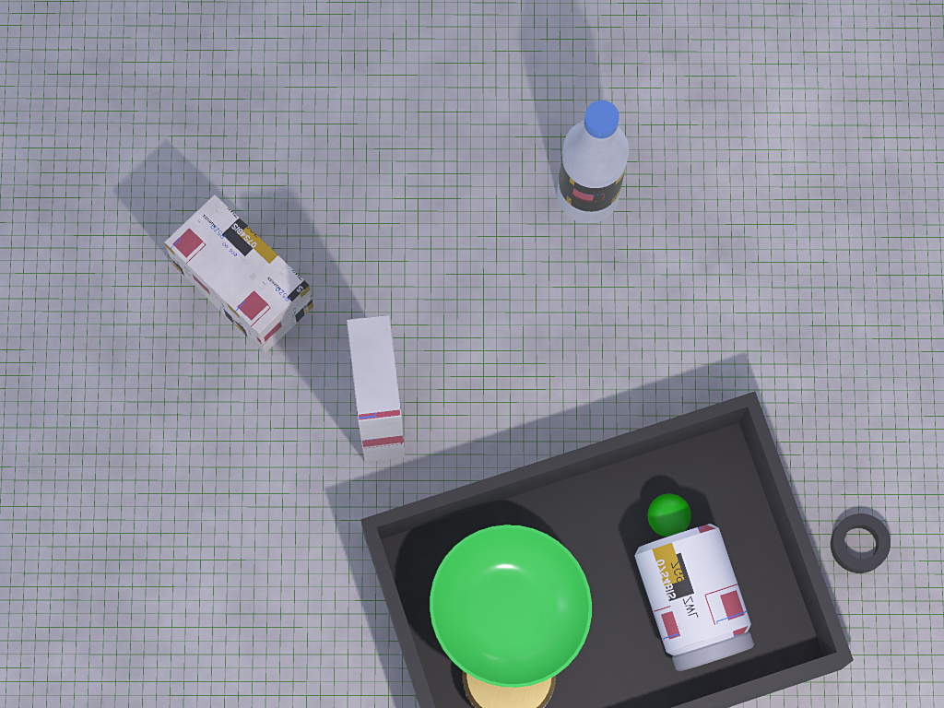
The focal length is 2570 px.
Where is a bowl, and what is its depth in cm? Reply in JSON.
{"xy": [511, 606], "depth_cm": 233.7}
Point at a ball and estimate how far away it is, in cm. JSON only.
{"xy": [669, 514], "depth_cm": 234.2}
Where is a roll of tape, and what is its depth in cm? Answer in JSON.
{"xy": [866, 525], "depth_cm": 238.3}
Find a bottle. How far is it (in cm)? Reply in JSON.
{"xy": [593, 165], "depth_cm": 231.5}
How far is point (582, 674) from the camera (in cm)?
236.4
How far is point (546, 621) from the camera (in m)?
2.338
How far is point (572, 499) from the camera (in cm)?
240.2
